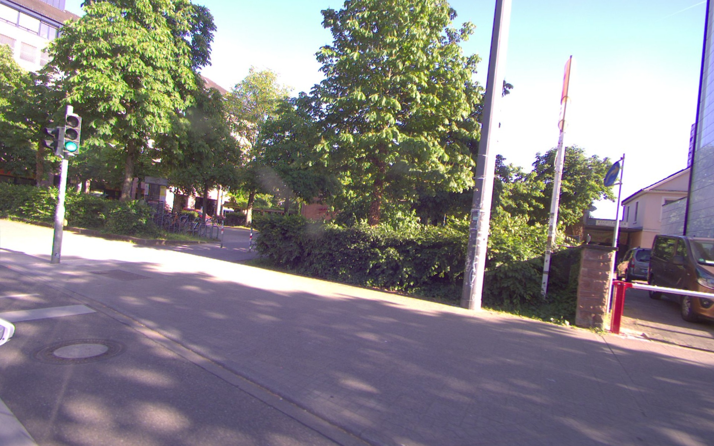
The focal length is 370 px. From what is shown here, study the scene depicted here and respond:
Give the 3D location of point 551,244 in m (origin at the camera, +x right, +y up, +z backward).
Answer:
(4.32, -0.24, -8.24)

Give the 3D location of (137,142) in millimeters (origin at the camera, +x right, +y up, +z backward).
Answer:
(-10256, 4046, -16998)

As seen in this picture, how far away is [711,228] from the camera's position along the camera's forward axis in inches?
623

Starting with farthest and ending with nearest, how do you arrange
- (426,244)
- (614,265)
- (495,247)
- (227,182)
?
1. (227,182)
2. (426,244)
3. (495,247)
4. (614,265)

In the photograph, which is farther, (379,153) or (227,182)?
(227,182)

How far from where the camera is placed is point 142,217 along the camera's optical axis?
1462cm

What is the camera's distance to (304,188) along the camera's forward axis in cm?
2383

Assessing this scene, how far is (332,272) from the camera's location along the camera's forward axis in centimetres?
995

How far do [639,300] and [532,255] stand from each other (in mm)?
4998

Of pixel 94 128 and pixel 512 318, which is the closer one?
pixel 512 318

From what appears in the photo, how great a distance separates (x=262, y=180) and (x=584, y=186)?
26.1 metres

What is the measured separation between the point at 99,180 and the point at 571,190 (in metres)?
43.8

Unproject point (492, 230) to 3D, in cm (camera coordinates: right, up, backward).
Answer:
(324, 5, -888)

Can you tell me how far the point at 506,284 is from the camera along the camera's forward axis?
8.21 meters

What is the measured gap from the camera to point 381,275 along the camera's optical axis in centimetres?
934

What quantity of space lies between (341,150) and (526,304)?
18.8 ft

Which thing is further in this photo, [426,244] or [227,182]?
[227,182]

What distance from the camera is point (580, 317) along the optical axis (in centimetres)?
718

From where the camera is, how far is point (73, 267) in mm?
8445

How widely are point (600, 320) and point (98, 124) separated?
1726 cm

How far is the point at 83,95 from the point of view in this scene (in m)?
13.2

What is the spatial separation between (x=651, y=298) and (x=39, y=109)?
1105 inches

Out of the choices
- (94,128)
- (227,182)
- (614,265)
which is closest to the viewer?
(614,265)
